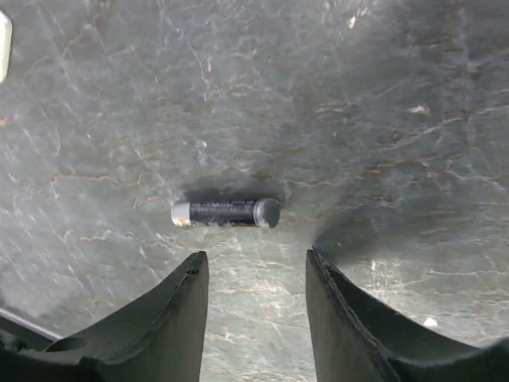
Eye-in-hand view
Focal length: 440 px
end effector to the small dark cylindrical battery axial: 0.006 meters
